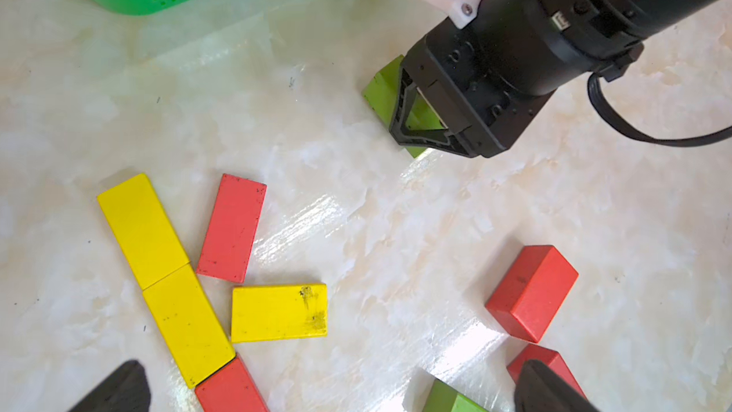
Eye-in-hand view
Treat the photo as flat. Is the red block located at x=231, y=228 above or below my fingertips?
above

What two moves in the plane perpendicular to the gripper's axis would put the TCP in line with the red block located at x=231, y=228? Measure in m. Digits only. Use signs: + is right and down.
(-0.066, 0.061)

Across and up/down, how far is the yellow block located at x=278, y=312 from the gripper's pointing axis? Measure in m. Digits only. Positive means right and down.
(-0.035, 0.103)

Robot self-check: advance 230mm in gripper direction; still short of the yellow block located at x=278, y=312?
nope

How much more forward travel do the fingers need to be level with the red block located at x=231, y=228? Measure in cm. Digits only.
14.0

